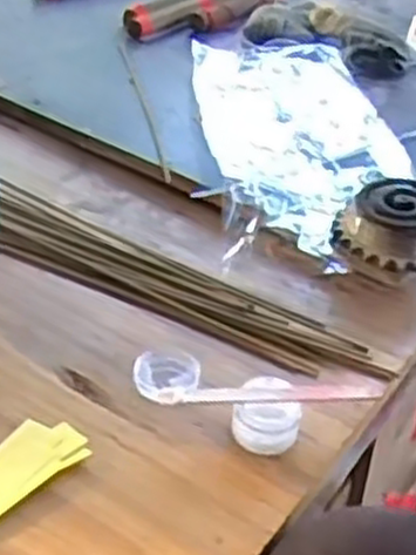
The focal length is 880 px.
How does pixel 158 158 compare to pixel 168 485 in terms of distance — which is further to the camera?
pixel 158 158

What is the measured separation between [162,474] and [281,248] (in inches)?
8.67

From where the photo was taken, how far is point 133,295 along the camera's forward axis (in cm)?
58.5

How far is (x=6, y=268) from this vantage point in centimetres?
60.0

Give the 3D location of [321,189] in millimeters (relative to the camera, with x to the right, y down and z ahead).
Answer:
(86, -66, 662)

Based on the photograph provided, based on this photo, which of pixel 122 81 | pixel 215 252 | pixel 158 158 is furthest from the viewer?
pixel 122 81

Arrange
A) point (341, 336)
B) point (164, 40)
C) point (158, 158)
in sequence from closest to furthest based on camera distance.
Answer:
point (341, 336) < point (158, 158) < point (164, 40)

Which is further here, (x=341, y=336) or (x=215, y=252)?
(x=215, y=252)

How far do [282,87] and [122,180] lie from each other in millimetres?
194

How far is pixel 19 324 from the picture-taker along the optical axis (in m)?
0.557

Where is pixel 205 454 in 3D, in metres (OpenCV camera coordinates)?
(0.000, 0.093, 0.486)

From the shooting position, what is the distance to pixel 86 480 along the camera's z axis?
18.21 inches

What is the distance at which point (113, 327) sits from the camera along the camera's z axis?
566 millimetres

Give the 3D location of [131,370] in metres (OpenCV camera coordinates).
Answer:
(-0.043, 0.052, 0.528)

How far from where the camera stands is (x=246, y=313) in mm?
573

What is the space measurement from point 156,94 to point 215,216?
0.618ft

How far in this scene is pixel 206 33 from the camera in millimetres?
963

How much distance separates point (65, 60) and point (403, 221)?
42.2 cm

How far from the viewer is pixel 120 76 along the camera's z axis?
32.74 inches

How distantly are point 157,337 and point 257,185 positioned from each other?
148mm

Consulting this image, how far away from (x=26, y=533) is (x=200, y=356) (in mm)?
151

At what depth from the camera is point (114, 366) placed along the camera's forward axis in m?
0.533

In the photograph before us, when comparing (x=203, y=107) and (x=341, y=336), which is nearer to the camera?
(x=341, y=336)
